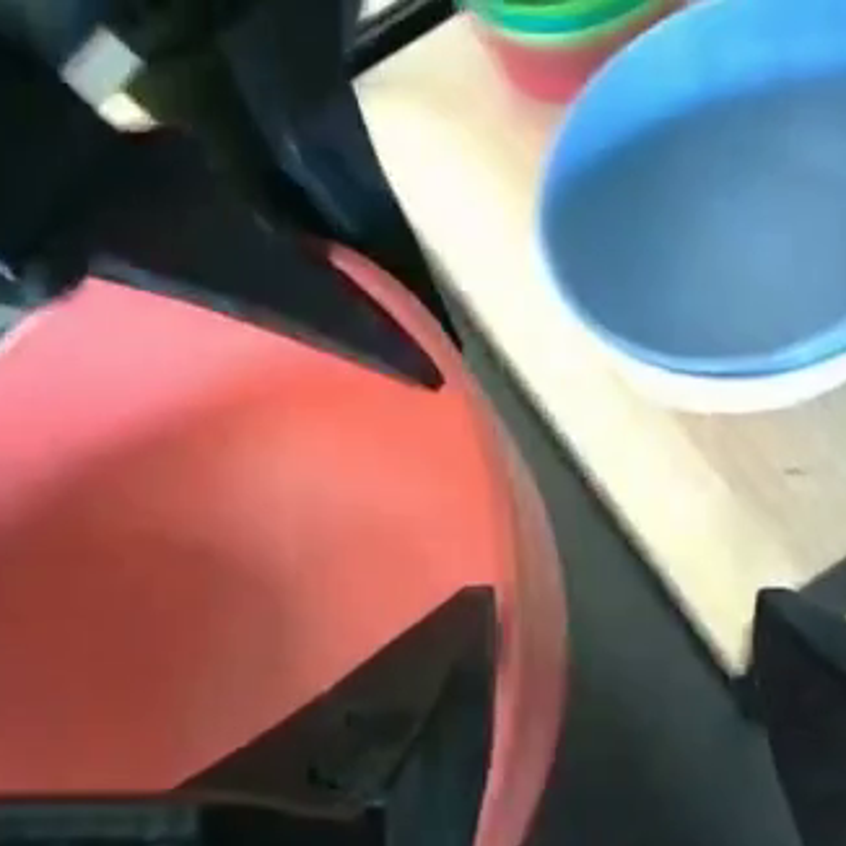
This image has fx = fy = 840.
In which lateral direction, left or right, does the blue bowl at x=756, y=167 sit relative to the gripper? Tell me briefly. Right.
Does the TCP fall short of the blue bowl after 480 millimeters along its heading? nope
How should the TCP move vertically in its camera image, up or down, to point straight at the blue bowl? Tell me briefly. Direction: up.
